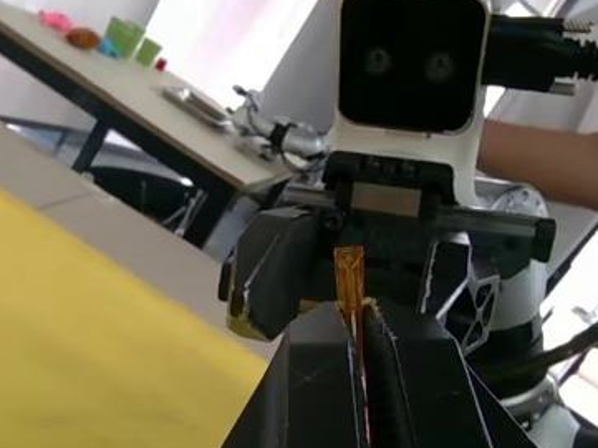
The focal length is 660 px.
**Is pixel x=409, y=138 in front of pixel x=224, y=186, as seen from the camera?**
yes

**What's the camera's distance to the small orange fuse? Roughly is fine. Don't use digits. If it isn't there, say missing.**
ten centimetres

